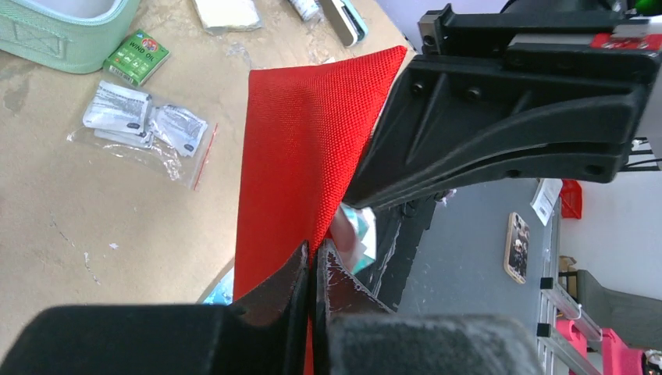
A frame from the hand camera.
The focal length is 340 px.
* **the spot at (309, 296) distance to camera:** 10.3 centimeters
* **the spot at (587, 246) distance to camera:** 246.4 centimeters
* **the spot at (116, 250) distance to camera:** 30.6 centimeters
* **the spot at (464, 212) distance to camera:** 65.2 centimeters
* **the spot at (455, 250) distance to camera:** 60.4 centimeters
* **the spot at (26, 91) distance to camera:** 29.4 centimeters
